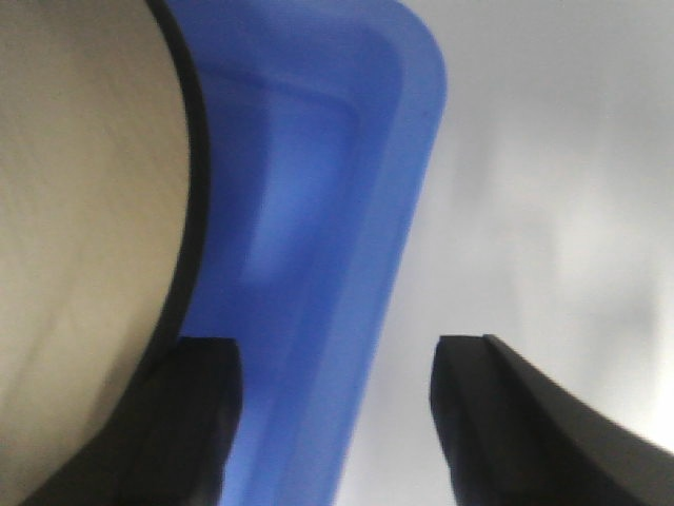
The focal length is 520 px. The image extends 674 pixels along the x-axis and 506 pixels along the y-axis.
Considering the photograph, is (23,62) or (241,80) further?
(241,80)

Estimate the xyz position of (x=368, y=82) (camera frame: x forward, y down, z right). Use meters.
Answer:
(0.186, -0.055, 0.009)

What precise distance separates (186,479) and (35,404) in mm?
74

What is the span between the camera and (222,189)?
0.629 ft

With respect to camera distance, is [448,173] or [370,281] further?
[448,173]

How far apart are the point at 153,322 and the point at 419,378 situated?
88 mm

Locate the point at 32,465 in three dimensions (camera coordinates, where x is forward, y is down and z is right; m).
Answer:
(0.116, 0.051, -0.069)

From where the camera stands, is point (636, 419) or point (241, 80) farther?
point (241, 80)

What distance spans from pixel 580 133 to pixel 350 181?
9.4cm

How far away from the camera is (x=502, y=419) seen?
8.6 cm

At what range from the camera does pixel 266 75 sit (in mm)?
205

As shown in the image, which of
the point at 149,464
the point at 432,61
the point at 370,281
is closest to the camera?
the point at 149,464

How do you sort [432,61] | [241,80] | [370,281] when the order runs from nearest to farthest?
[370,281] → [432,61] → [241,80]

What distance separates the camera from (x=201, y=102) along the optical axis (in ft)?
0.465

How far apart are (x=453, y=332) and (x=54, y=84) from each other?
0.151 m

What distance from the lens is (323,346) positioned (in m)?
0.144

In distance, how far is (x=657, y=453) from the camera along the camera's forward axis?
7.0cm

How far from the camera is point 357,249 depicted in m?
0.155

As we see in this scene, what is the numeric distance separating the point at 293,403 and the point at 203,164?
75 mm

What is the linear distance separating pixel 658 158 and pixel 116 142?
7.59 inches

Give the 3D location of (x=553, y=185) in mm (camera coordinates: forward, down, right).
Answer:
(196, -19, 79)

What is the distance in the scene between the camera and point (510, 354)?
0.329 feet

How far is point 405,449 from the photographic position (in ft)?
0.540
